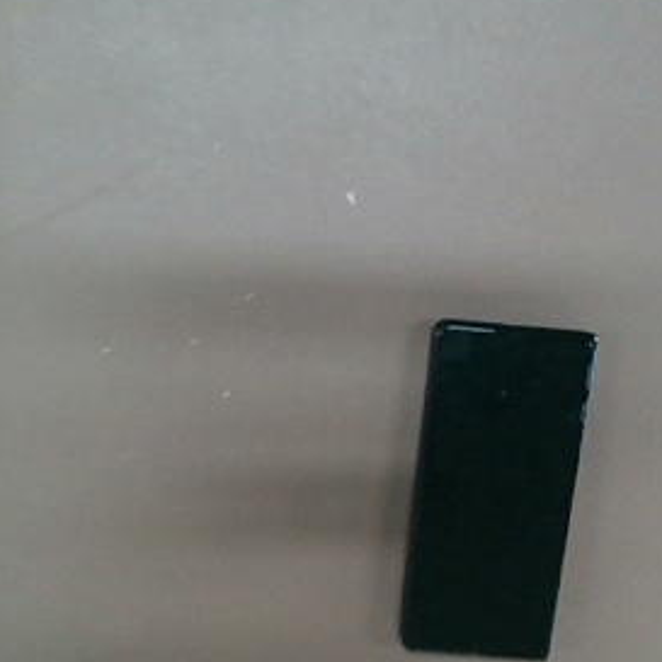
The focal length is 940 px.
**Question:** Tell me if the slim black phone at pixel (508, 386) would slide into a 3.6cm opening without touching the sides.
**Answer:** no

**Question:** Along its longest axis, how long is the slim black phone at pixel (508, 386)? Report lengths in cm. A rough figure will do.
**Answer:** Roughly 16cm.

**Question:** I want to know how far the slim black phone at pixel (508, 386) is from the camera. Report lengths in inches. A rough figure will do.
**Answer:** About 16in.

